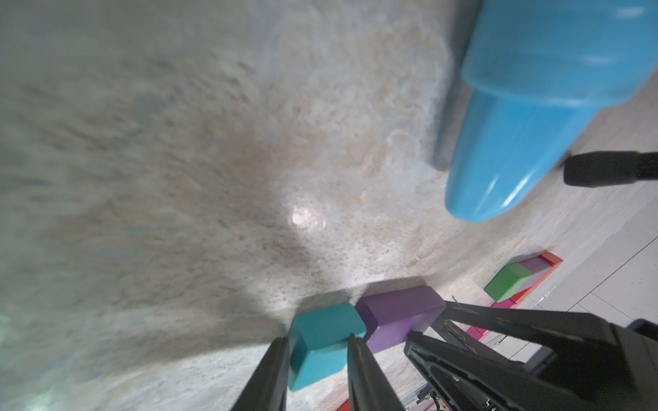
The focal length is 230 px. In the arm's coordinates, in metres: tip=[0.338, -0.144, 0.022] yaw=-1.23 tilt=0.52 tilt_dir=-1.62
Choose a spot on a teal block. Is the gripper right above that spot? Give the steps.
Teal block: pixel (320, 330)
Where the gripper would land: (320, 345)
Gap right in the image ≈ 0.001 m
Gap up in the image ≈ 0.008 m
Image right, in the arm's axes = (cos(yaw), sin(yaw)) = (cos(-1.23), sin(-1.23)) = (0.334, -0.942)
Image up, in the arm's axes = (-sin(yaw), cos(yaw)) = (0.942, 0.334)
Move = gap right · image right + gap up · image up = 0.001 · (0.334, -0.942) + 0.008 · (0.942, 0.334) = (0.008, 0.002) m
New position = tip + move = (0.338, -0.144) + (0.008, 0.002) = (0.346, -0.142) m
Distance to move = √(0.008² + 0.002²) = 0.008 m
Lined up (within 0.02 m)? 0.008 < 0.02, so yes
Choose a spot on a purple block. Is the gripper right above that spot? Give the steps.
Purple block: pixel (396, 313)
Where the gripper would land: (320, 345)
Gap right in the image ≈ 0.041 m
Gap up in the image ≈ -0.007 m, after correcting for the viewing angle (in raw pixels, the point is above the landing spot)
Image right, in the arm's axes = (cos(yaw), sin(yaw)) = (cos(-1.23), sin(-1.23)) = (0.334, -0.942)
Image up, in the arm's axes = (-sin(yaw), cos(yaw)) = (0.942, 0.334)
Move = gap right · image right + gap up · image up = 0.041 · (0.334, -0.942) + (-0.007) · (0.942, 0.334) = (0.007, -0.041) m
New position = tip + move = (0.338, -0.144) + (0.007, -0.041) = (0.345, -0.185) m
Distance to move = √(0.007² + (-0.041)²) = 0.042 m
Lined up (within 0.02 m)? 0.042 ≥ 0.02, so no
